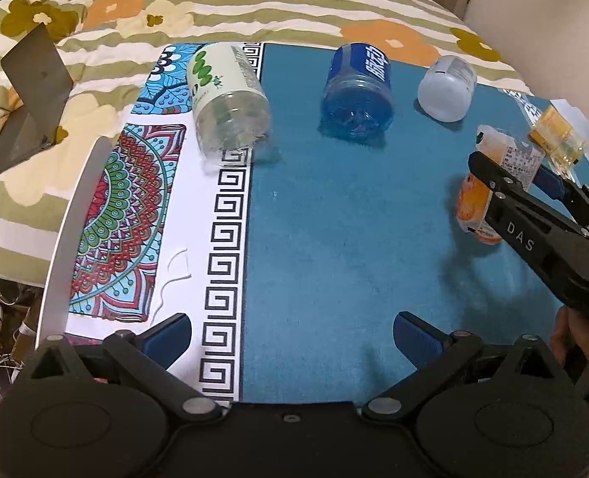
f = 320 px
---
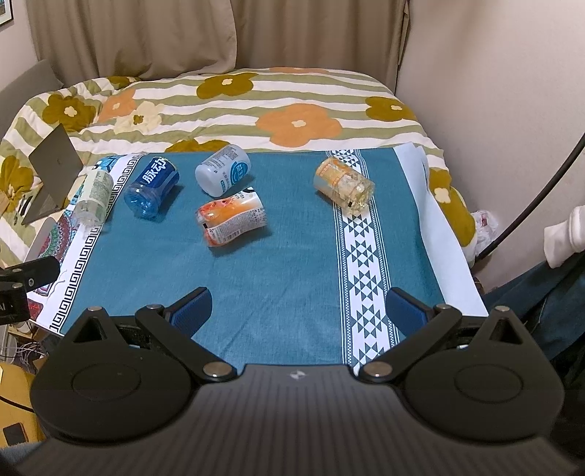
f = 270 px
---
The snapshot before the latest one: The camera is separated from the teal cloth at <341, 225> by 241 millimetres.
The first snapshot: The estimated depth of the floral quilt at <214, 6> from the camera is 734 millimetres.
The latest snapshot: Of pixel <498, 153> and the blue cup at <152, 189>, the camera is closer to the blue cup at <152, 189>.
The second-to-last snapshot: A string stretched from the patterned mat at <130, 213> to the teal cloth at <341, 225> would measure 166 millimetres.
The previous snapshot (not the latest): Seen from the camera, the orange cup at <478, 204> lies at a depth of 207 millimetres.
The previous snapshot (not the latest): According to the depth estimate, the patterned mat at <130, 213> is 223 millimetres from the camera.
